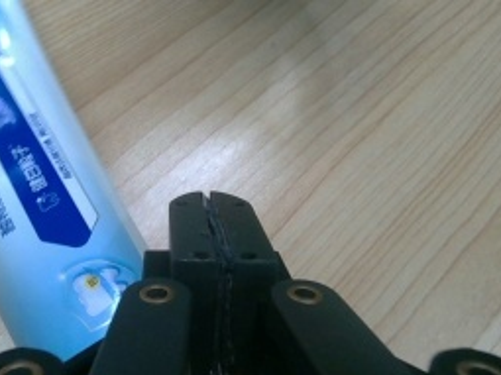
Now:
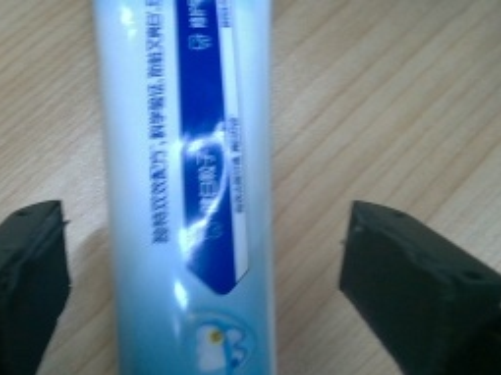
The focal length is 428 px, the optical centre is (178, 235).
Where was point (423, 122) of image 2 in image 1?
[254, 162]
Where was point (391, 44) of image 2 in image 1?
[224, 99]
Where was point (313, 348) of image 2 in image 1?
hidden
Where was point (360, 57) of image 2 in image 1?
[196, 109]
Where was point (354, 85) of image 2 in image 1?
[191, 131]
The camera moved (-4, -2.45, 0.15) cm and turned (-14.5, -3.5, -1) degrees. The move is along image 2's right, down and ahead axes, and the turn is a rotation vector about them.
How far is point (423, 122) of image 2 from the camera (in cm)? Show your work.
Match in image 1: (254, 162)
Lens distortion: small
Corrected for the turn = (254, 162) rotated by (14.5, 3.5, 1) degrees = (291, 43)
Shift in x = 291 - 423 = -132 px
Pixels from centre = 291 - 178 = 113 px
Depth = (focal length * move right - pixels from centre * move ahead) / shift = (428 * (-4) - 113 * 0.15) / (-132) = (-1712 - 16.95) / (-132) = -1728.95 / (-132) = 13.1 cm
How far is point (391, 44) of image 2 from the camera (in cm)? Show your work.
Match in image 1: (224, 99)
Lens distortion: small
Corrected for the turn = (224, 99) rotated by (14.5, 3.5, 1) degrees = (262, -35)
Shift in x = 262 - 391 = -129 px
Pixels from centre = 262 - 178 = 84 px
Depth = (focal length * move right - pixels from centre * move ahead) / shift = (428 * (-4) - 84 * 0.15) / (-129) = (-1712 - 12.6) / (-129) = -1724.6 / (-129) = 13.4 cm
